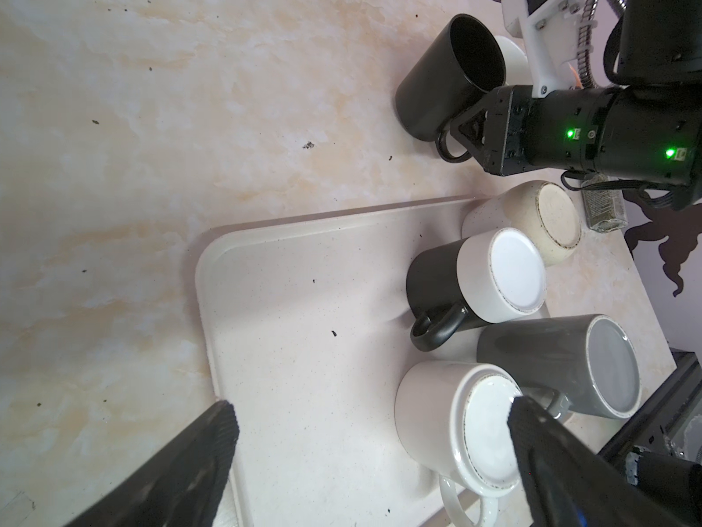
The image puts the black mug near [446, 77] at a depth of 28cm.
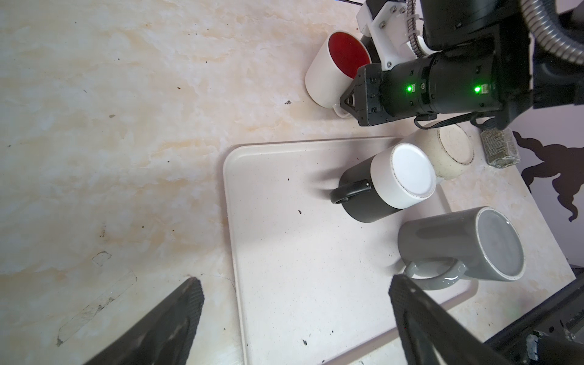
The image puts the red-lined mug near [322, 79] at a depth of 32cm.
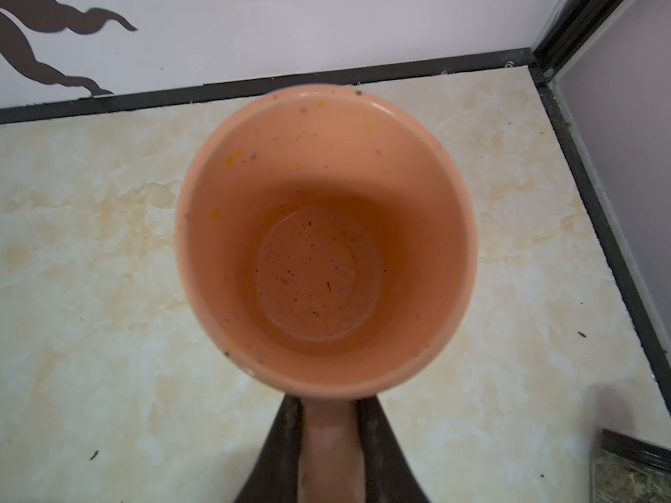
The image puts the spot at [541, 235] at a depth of 28cm.
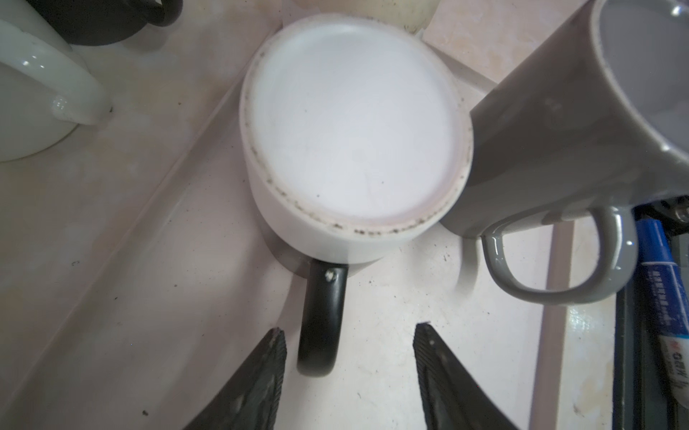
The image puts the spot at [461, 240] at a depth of 18cm.
